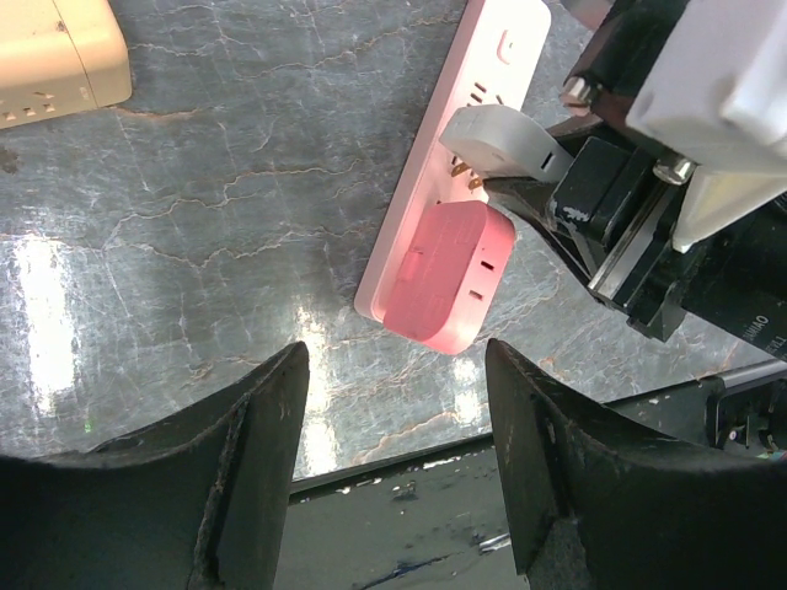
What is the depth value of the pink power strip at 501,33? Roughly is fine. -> about 0.26 metres
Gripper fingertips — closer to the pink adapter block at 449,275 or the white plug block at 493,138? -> the pink adapter block
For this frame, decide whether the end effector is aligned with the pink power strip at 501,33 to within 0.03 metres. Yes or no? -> no
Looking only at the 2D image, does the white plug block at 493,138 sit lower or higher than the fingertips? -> higher
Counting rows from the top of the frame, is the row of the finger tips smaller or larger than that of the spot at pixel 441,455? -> smaller
